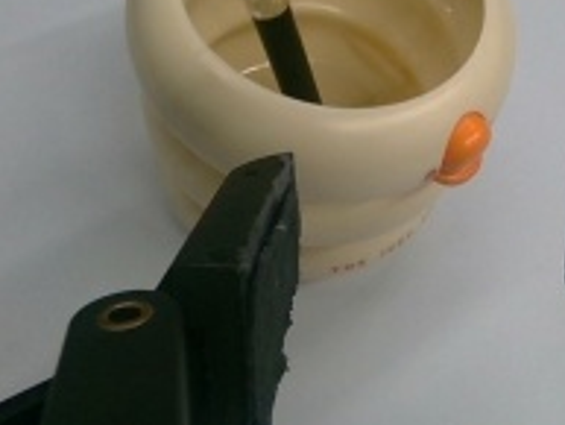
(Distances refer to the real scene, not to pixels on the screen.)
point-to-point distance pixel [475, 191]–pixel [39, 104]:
0.17 m
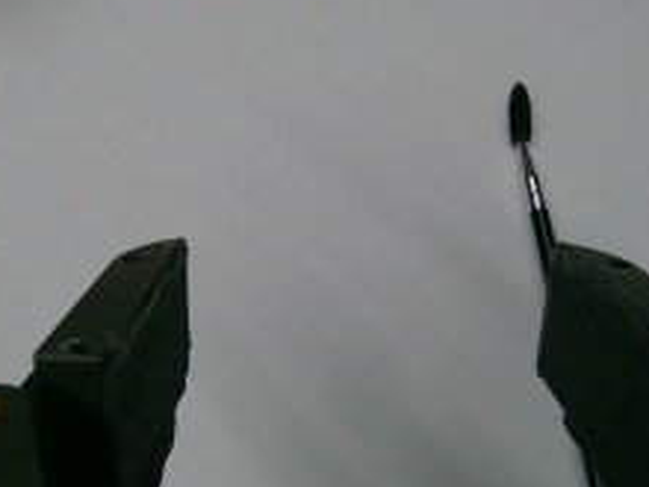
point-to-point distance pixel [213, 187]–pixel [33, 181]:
0.07 m
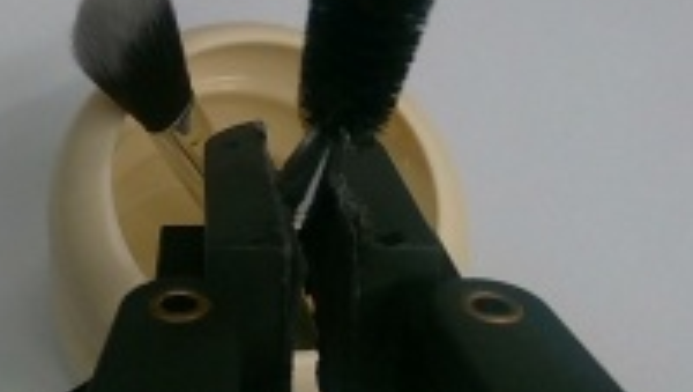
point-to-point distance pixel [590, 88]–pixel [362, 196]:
0.29 m
